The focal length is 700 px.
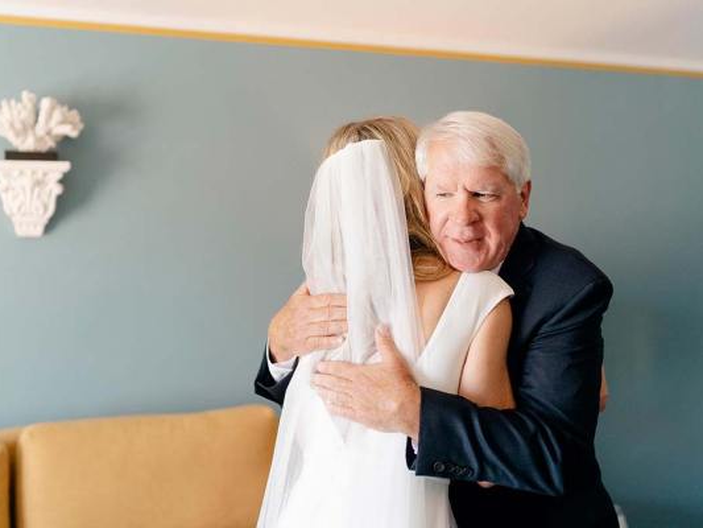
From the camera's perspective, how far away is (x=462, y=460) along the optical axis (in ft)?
3.97

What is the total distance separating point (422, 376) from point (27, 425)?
1.82 metres

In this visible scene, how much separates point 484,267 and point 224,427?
4.79 feet

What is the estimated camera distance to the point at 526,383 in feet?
4.30

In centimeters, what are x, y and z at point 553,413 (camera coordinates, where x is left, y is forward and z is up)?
(-36, 127, -27)

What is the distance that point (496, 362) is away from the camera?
1.28 metres

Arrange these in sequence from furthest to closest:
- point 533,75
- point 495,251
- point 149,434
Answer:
point 533,75, point 149,434, point 495,251

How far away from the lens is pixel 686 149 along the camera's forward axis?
320cm

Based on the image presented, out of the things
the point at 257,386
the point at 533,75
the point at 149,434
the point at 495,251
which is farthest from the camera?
the point at 533,75

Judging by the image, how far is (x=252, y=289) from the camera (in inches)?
107

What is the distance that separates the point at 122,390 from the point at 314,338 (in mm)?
1458

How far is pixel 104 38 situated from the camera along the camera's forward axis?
102 inches

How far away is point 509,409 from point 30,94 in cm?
198

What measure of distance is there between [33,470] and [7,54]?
1439 millimetres

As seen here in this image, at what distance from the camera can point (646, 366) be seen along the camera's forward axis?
3.11 metres

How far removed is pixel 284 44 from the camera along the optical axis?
275 centimetres

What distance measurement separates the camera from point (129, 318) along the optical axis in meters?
2.61

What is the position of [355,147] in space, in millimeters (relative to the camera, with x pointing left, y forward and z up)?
(-7, 1322, 220)

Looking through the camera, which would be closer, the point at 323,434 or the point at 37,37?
the point at 323,434

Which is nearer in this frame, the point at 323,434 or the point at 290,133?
the point at 323,434

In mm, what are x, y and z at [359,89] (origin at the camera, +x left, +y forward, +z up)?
(-32, 2832, 704)

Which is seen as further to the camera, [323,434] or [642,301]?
[642,301]

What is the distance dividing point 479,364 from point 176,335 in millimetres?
1656
